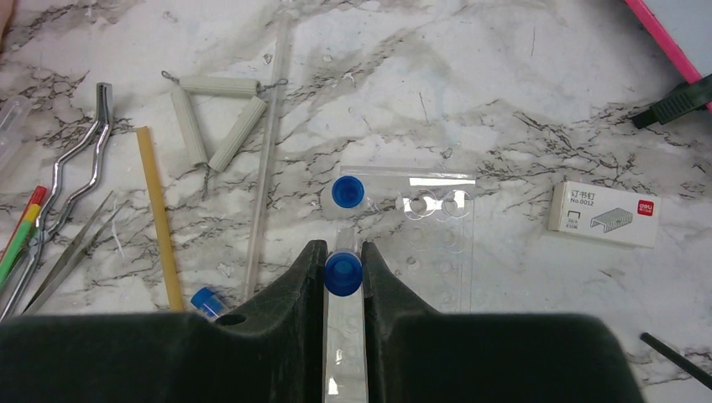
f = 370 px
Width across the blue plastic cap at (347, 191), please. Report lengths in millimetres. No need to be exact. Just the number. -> 13
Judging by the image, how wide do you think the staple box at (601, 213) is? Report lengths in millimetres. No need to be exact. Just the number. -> 29
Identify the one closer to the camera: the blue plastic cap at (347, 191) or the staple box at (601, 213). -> blue plastic cap
